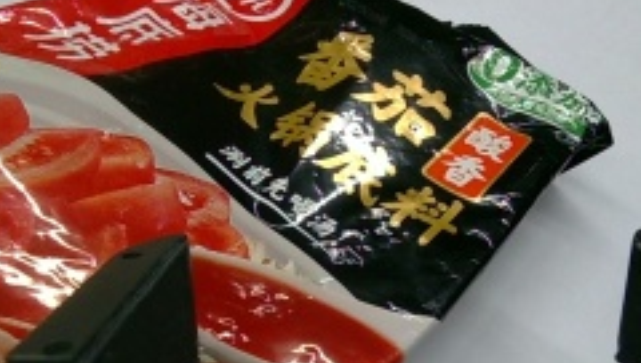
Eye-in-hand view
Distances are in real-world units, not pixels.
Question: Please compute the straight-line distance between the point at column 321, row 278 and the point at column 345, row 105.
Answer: 2.2 inches

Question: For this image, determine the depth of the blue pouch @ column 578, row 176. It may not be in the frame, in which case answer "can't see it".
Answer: can't see it

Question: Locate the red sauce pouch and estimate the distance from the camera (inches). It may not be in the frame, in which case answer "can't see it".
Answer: column 193, row 172, 5.3 inches

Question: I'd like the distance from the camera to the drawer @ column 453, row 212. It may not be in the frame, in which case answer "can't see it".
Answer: can't see it

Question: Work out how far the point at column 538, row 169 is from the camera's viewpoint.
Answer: 5.9 inches

